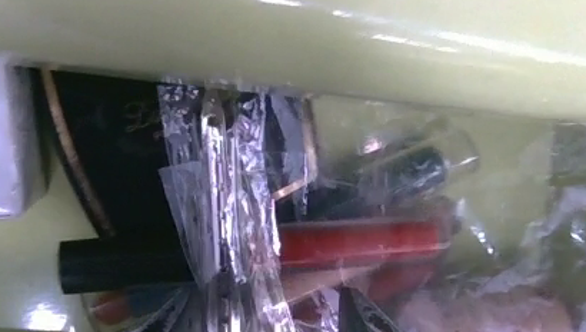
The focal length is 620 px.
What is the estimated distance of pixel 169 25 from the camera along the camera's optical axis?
0.09m

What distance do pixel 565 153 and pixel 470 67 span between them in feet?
0.39

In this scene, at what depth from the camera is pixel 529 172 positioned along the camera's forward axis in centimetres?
20.2

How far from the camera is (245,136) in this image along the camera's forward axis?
0.15 meters

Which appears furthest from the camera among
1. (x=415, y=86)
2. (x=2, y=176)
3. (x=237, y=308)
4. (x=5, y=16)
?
(x=237, y=308)

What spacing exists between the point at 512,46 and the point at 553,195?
119 mm

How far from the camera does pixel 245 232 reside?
0.15m

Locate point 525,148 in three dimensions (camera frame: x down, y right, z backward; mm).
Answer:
(-5, 75, -202)

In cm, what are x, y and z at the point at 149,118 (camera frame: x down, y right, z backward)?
(-1.2, -3.6, -15.7)

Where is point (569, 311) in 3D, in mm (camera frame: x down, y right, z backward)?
(47, 88, -196)

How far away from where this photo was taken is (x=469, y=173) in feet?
0.64

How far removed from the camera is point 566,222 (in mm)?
200

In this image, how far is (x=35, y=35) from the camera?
0.08 meters

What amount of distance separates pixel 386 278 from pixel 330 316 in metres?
0.02

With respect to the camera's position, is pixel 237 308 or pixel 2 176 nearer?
pixel 2 176

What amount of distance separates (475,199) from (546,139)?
0.109ft

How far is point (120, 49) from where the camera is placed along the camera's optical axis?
8.8cm

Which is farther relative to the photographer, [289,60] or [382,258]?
[382,258]

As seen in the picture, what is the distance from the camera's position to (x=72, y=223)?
0.561ft

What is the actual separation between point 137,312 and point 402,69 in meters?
0.10

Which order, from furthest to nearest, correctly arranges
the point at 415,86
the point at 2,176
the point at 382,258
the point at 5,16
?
the point at 382,258, the point at 2,176, the point at 415,86, the point at 5,16

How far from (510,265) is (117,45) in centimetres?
15.2

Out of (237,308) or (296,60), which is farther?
(237,308)
